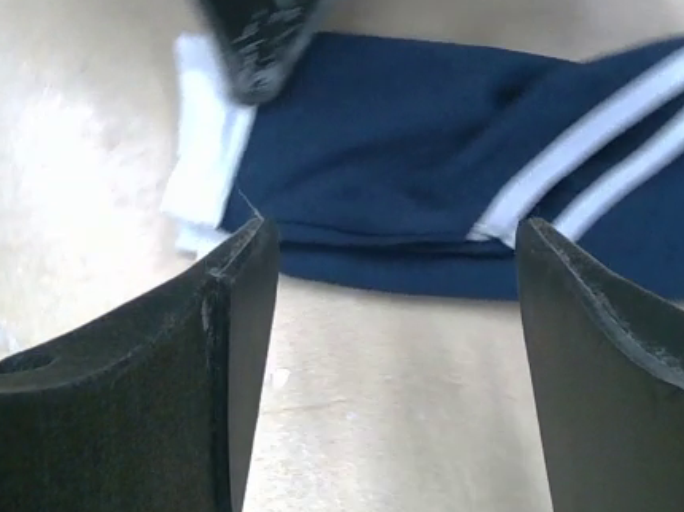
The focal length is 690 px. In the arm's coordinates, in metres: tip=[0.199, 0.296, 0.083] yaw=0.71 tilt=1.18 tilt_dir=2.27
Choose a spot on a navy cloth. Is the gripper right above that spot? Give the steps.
Navy cloth: pixel (408, 123)
Spot straight below the gripper: (390, 273)
Gap right in the picture ≈ 0.005 m
Gap up in the picture ≈ 0.049 m
Picture right, in the arm's axes = (cos(yaw), sin(yaw)) = (cos(0.71), sin(0.71)) = (0.758, 0.652)
Picture up, in the arm's axes = (-sin(yaw), cos(yaw)) = (-0.652, 0.758)
Move = gap right × picture right + gap up × picture up = 0.005 × (0.758, 0.652) + 0.049 × (-0.652, 0.758) = (-0.028, 0.040) m
Goal = tip + move = (0.199, 0.296) + (-0.028, 0.040) = (0.171, 0.336) m
Distance to move = √((-0.028)² + 0.040²) = 0.049 m
Lined up (within 0.02 m)? 0.049 ≥ 0.02, so no
